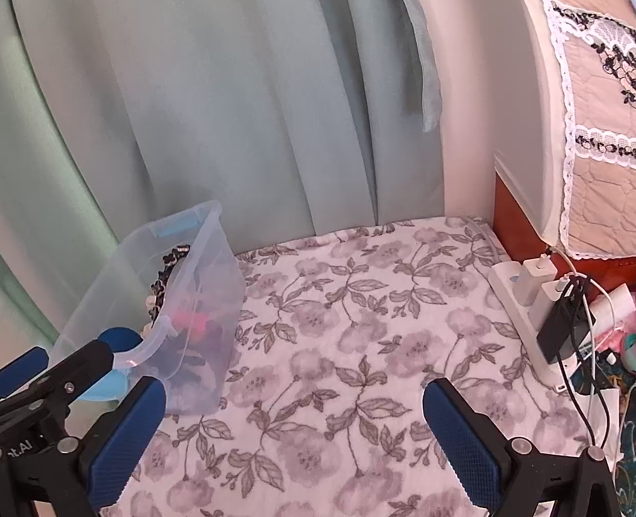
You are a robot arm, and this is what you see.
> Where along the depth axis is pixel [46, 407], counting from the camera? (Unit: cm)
I'd say 7.0 cm.
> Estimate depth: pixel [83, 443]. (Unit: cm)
The depth is 5.3 cm.
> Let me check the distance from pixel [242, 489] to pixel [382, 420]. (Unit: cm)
It comes to 17.1 cm.
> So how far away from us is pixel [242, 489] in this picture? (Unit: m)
Depth: 0.263 m.
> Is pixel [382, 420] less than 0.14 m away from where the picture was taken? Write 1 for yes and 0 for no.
0
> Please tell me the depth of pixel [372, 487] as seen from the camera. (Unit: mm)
Looks like 241 mm.
